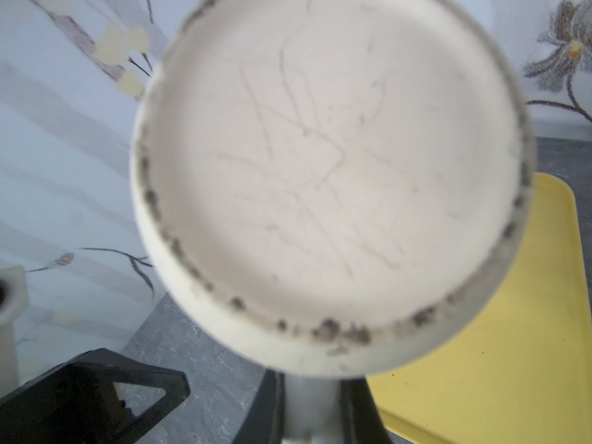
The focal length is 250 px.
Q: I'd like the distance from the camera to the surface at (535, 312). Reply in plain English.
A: The surface at (535, 312) appears at a camera distance of 8.4 in.
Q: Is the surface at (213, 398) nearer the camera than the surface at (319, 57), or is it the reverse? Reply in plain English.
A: Between the surface at (213, 398) and the surface at (319, 57), the one more in the foreground is the surface at (319, 57).
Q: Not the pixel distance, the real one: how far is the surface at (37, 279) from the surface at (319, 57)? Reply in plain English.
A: Taking depth into account, the surface at (37, 279) and the surface at (319, 57) are 24.9 in apart.
